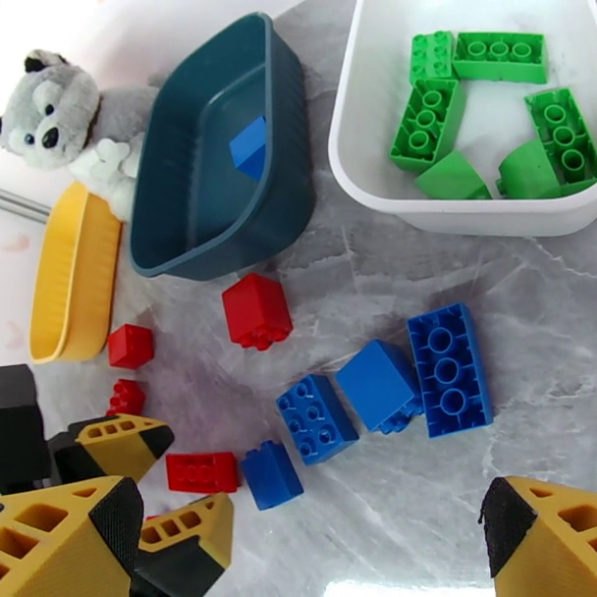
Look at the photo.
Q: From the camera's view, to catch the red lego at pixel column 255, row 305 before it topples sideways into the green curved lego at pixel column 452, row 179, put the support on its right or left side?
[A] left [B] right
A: [B]
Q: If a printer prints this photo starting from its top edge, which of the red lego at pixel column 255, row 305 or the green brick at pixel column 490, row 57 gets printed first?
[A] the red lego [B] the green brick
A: [B]
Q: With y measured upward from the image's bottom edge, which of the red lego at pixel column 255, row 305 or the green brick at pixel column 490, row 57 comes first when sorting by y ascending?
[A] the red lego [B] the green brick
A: [A]
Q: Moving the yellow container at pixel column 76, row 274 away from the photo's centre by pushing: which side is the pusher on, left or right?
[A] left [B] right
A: [B]
